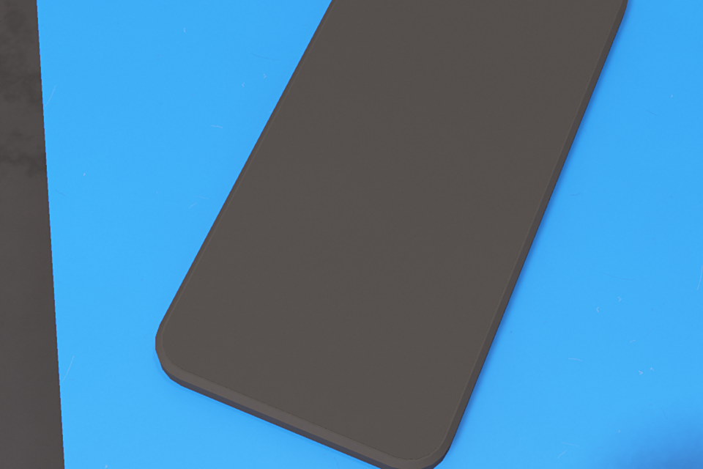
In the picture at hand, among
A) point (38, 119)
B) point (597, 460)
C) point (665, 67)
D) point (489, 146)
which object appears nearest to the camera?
point (597, 460)

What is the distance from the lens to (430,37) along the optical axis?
1.120 ft

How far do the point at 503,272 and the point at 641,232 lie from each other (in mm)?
41

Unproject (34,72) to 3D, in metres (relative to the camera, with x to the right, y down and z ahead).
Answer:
(-0.218, -0.111, 0.881)

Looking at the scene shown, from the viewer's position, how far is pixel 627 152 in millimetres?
336

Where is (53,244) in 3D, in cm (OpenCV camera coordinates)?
(-7.5, 0.2, 32.3)

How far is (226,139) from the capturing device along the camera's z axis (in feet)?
1.10

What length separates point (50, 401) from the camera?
0.78 m

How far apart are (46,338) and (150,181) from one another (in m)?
0.49

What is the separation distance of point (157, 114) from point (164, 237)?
3.6 cm

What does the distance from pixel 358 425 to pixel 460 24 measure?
0.378 ft

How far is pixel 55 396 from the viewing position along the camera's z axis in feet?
2.55

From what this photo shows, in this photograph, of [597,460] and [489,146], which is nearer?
[597,460]

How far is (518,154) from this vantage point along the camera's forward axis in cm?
32.6

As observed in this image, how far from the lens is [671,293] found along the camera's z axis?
318mm

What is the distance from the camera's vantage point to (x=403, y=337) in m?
0.30

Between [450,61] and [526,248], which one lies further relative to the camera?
[450,61]

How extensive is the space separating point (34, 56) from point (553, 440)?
0.67 metres

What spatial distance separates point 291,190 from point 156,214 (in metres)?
0.04

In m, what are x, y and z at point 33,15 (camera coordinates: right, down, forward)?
(-0.224, -0.155, 0.903)

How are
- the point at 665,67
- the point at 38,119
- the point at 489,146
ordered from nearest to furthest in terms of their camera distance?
the point at 489,146 → the point at 665,67 → the point at 38,119

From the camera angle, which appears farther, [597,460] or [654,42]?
[654,42]

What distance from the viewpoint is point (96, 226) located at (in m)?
0.33
